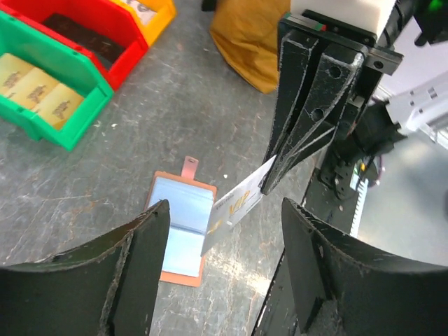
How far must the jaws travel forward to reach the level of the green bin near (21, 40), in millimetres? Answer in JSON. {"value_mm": 313}
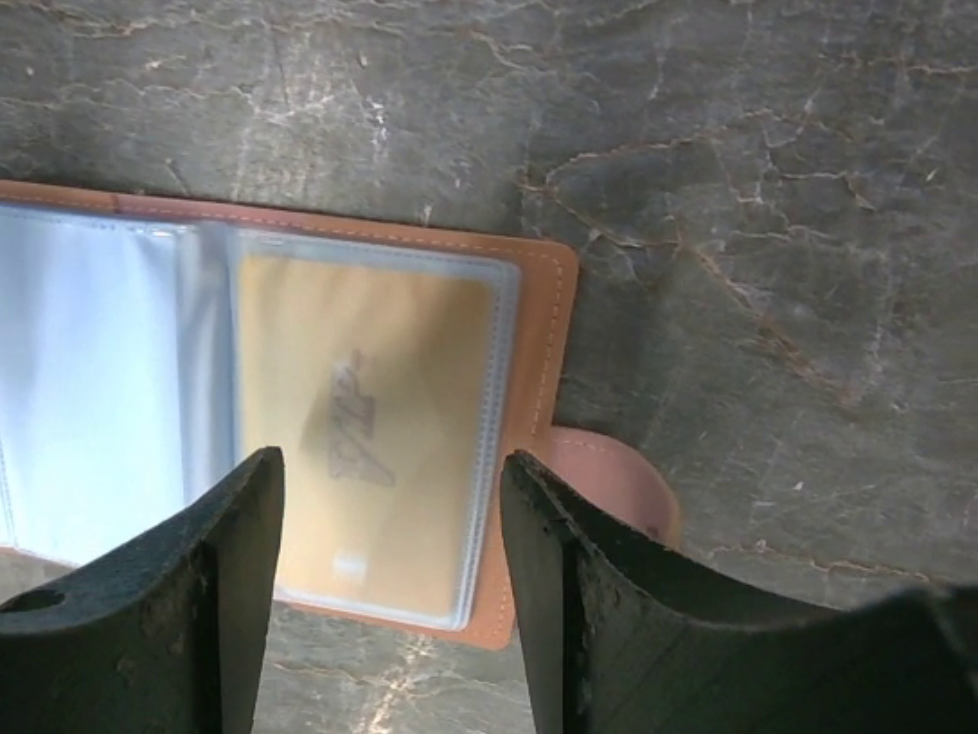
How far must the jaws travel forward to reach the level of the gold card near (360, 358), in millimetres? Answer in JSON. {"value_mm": 22}
